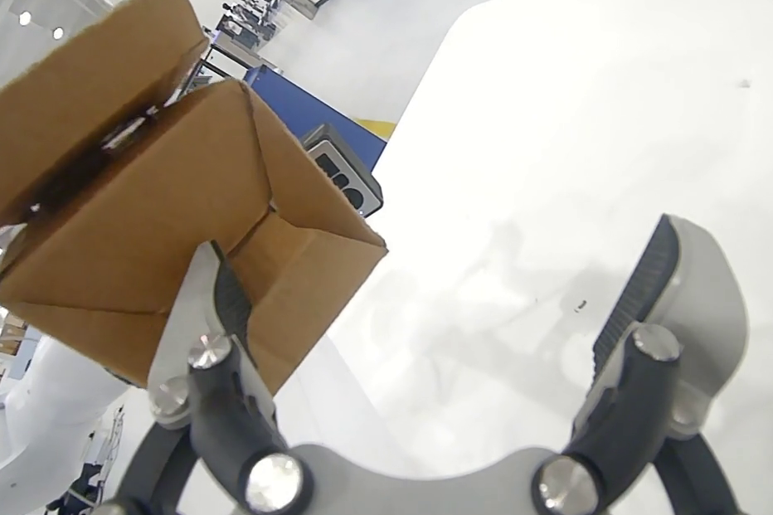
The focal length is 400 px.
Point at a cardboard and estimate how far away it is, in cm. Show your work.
Location: (93, 270)
Endpoints: (33, 324), (281, 122)
Apparent span = √((281 - 33)² + (324 - 122)²) = 320 px
Actual span ≈ 8.4 cm
Distance = focal length × actual span / apparent span = 400 × 8.4 / 320 = 10.5 cm
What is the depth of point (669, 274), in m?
0.08
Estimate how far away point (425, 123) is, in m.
0.62
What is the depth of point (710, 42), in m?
0.33
